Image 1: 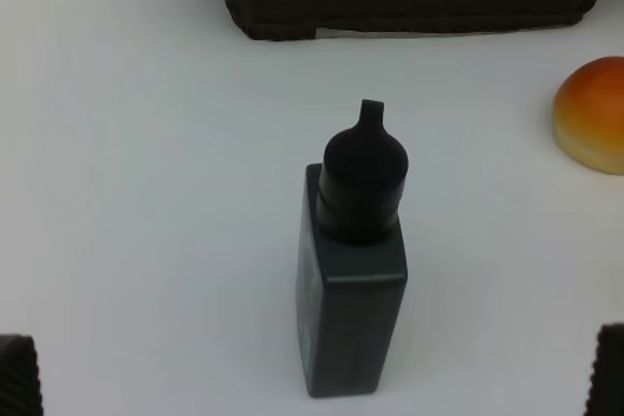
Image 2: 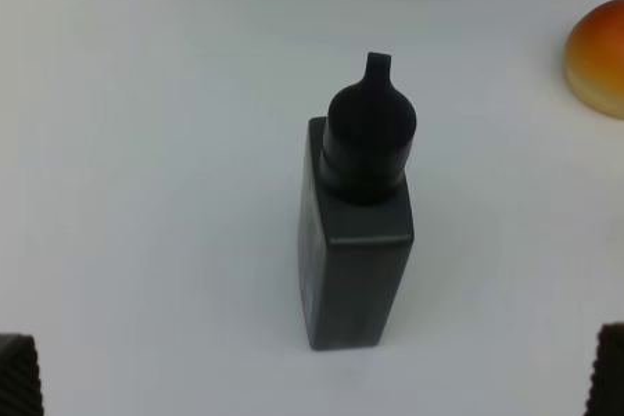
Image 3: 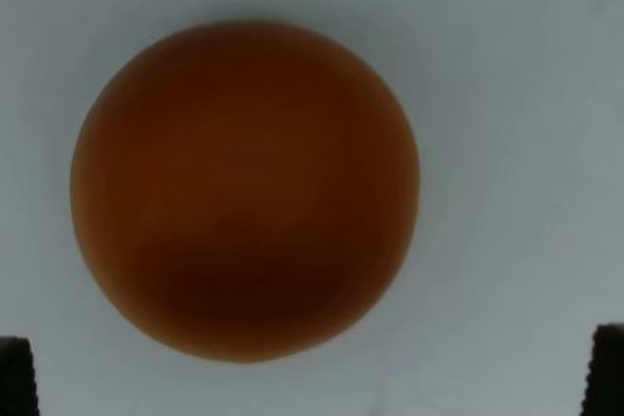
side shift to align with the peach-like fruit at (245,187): 1 centimeter left
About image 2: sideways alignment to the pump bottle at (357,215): 2 centimeters right
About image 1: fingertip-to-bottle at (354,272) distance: 17 centimeters
